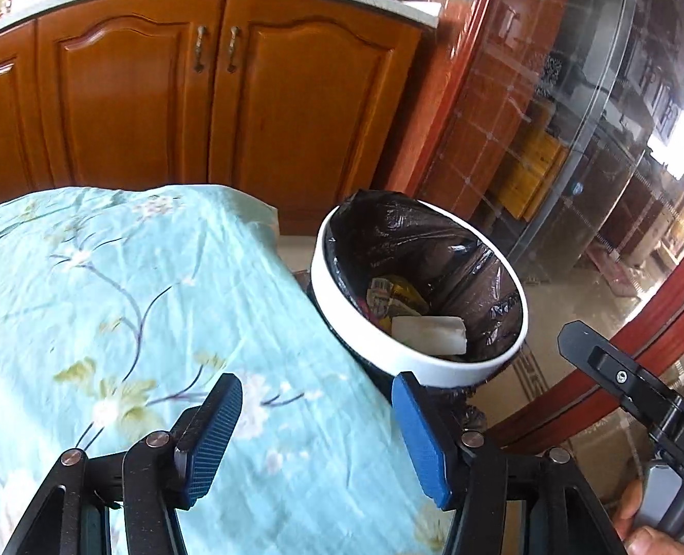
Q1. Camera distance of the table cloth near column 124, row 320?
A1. Approx. 18.0 centimeters

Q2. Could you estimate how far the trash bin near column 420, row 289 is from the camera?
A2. Approx. 37.4 centimeters

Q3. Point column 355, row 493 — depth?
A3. Approx. 14.6 centimeters

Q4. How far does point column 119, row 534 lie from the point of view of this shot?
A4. Approx. 8.9 centimeters

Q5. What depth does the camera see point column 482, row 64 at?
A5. Approx. 51.0 centimeters

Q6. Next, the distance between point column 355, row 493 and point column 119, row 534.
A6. Approx. 13.4 centimeters

